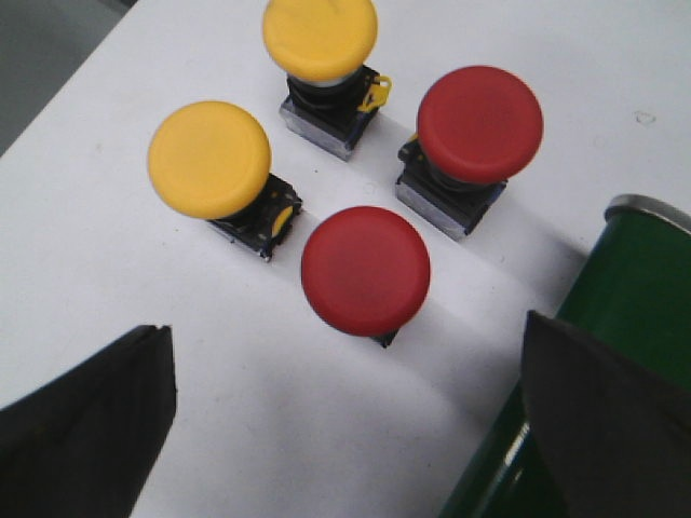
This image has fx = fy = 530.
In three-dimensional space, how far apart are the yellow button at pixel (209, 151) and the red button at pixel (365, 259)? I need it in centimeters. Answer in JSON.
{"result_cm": 5.9}

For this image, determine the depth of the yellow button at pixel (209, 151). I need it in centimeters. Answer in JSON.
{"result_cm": 16.4}

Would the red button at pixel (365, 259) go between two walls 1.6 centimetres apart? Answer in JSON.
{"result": false}

